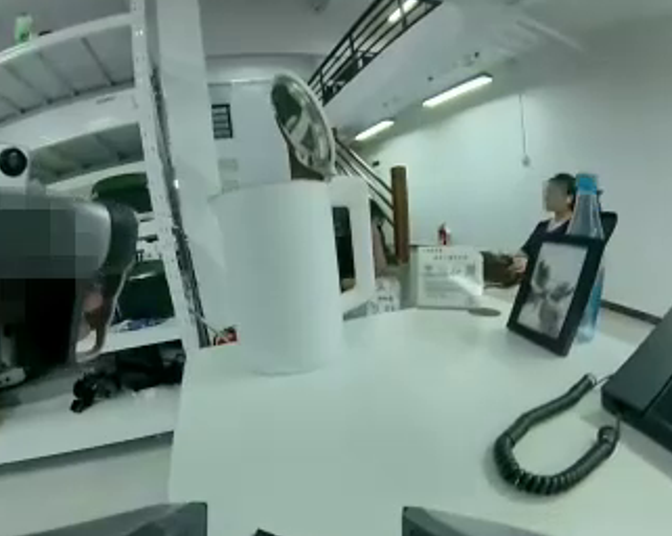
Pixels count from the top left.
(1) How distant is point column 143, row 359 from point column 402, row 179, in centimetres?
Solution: 364.4 cm.
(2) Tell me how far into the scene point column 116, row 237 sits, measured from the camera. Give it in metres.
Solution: 0.091 m.
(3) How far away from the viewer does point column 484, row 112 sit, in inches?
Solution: 166.2 in.
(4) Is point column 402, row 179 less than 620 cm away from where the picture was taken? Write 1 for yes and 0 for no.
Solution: 1
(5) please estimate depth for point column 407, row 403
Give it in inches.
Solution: 11.1 in.
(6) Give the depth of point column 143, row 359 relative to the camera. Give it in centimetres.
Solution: 153.3 cm.
